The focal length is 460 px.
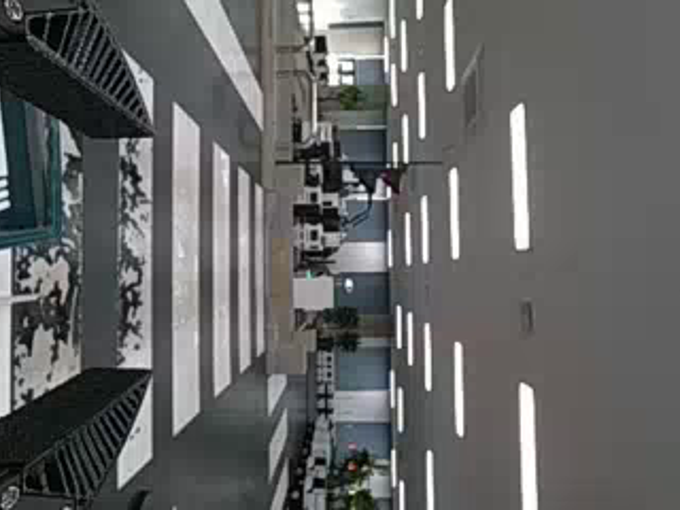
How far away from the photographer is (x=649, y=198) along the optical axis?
7.938 ft

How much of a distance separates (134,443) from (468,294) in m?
4.400

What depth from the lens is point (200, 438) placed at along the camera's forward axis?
354.1cm

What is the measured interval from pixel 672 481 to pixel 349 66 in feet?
46.960

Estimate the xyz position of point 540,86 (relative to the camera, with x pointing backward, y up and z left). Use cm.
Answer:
(-371.1, 133.9, -158.3)

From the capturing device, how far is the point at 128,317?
93.64 inches

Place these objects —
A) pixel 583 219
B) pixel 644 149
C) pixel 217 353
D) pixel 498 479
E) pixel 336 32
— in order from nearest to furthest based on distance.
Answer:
pixel 644 149
pixel 583 219
pixel 217 353
pixel 498 479
pixel 336 32

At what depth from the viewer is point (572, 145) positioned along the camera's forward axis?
10.503ft

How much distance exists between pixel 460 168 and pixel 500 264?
6.570 feet

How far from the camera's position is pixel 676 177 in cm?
222.8

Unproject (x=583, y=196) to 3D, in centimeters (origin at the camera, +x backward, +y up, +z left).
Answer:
(-305.7, 37.9, -157.0)

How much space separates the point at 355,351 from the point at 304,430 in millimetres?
4453

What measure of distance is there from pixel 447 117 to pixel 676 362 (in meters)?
5.281

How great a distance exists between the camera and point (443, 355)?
7.382 meters

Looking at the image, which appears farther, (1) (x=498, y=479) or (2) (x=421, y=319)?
(2) (x=421, y=319)

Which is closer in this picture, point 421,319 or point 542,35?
point 542,35

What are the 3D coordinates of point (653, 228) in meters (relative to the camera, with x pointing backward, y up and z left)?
(-2.385, 0.133, -1.570)

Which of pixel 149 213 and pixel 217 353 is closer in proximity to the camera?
pixel 149 213

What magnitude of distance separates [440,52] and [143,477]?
7009mm

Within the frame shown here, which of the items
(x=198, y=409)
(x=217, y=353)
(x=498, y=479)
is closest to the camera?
(x=198, y=409)

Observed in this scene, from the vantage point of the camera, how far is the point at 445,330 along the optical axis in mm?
7261

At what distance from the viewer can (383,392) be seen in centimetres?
1558.1

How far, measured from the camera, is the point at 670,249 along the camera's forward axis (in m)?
2.273
